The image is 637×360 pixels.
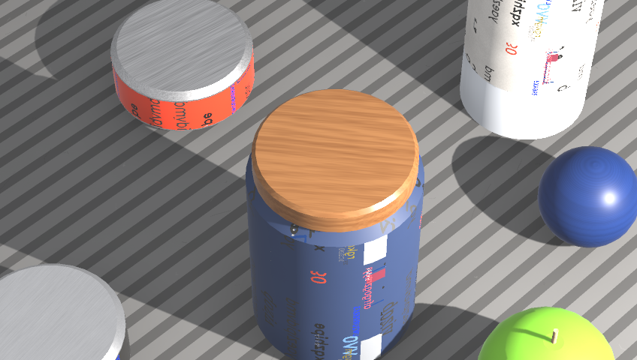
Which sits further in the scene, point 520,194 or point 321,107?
point 520,194

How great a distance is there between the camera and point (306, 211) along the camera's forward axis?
768 millimetres

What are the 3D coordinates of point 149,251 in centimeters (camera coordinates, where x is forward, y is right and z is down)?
(92.0, -9.6, 4.0)

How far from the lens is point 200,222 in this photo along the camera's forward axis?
36.72 inches

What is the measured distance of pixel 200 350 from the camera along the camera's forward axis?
87.9 centimetres

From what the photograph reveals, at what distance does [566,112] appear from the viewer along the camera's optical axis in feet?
3.156

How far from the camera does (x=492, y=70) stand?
0.936 metres

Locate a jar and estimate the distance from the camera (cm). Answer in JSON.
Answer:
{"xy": [334, 225], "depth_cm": 77.1}

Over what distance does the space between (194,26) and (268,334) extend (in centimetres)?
21.2

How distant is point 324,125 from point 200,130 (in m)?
0.190

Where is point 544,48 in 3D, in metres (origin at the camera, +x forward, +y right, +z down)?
(0.908, 0.126, -0.073)

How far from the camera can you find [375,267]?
2.625 ft

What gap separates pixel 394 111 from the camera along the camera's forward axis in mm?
805

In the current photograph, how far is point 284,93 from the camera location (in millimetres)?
993

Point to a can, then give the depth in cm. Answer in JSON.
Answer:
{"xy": [182, 64], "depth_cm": 96.1}

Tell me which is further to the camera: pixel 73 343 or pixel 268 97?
pixel 268 97

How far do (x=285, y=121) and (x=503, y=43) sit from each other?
171 mm

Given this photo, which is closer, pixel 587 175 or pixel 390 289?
pixel 390 289

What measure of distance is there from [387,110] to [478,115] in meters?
0.179
